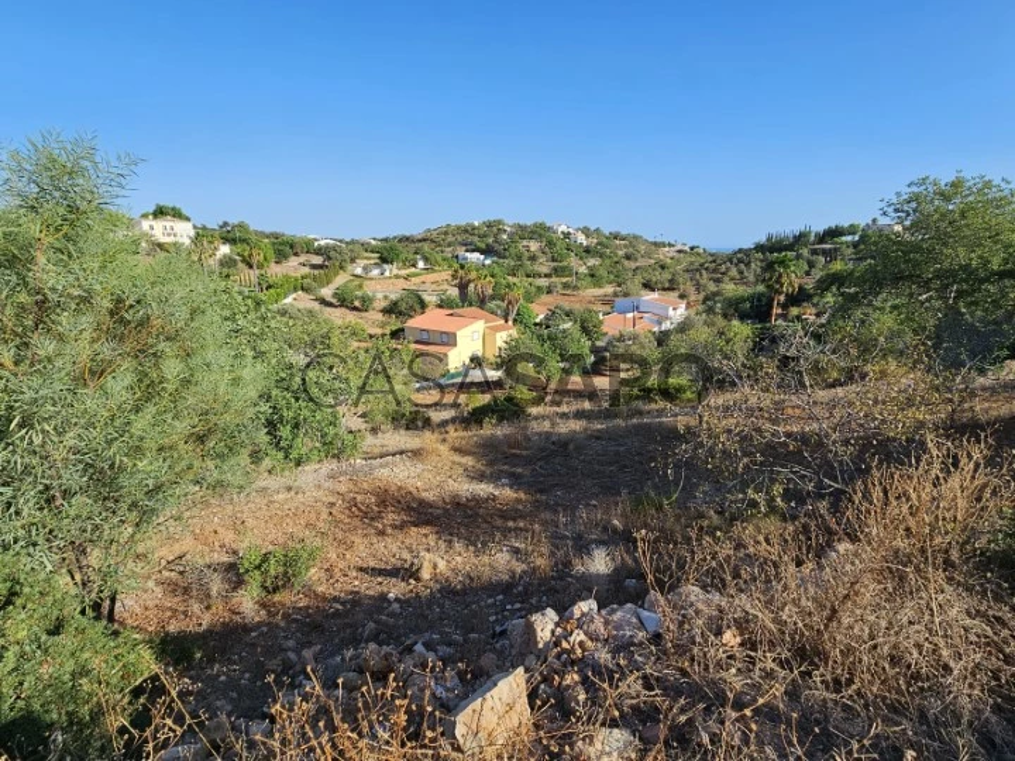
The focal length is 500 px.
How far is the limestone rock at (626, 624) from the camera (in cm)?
299.0
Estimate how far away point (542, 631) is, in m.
3.064
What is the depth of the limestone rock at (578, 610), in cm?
318.0
